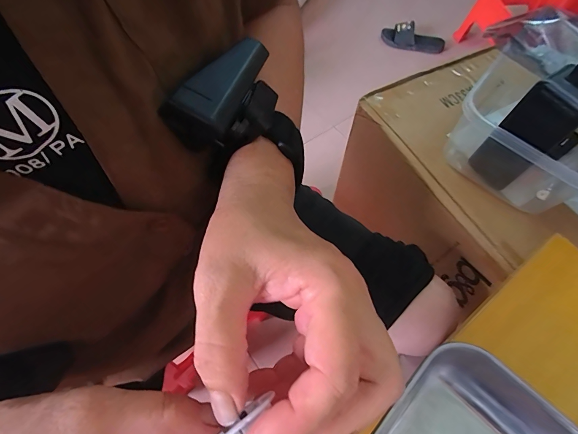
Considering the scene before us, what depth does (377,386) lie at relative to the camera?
0.429 feet

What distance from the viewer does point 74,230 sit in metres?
0.152

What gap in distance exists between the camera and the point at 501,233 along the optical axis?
1.219 ft

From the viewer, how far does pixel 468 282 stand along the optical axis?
1.366 ft

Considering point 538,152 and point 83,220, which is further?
point 538,152

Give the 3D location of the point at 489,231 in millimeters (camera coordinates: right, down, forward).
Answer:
(229, 16, 374)

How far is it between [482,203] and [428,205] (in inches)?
2.38

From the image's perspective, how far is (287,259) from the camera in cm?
13.6

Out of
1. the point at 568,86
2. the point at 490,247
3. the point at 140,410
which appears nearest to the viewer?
the point at 140,410

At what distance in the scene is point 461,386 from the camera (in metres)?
0.228

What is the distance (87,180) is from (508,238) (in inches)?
16.00

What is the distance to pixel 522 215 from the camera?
38.5cm

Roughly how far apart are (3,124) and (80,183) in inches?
1.51

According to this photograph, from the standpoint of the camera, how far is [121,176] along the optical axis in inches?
6.14

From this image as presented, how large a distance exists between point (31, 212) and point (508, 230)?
1.408ft

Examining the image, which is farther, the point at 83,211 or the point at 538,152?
the point at 538,152

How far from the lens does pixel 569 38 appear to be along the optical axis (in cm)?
34.7

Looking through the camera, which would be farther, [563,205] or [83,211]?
[563,205]

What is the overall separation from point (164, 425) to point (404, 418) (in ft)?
0.579

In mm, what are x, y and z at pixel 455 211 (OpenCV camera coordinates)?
(199, -7, 390)

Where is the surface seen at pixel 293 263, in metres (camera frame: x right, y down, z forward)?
(0.002, 0.019, 0.135)

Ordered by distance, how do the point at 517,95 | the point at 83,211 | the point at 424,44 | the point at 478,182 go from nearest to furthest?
the point at 83,211 < the point at 478,182 < the point at 517,95 < the point at 424,44
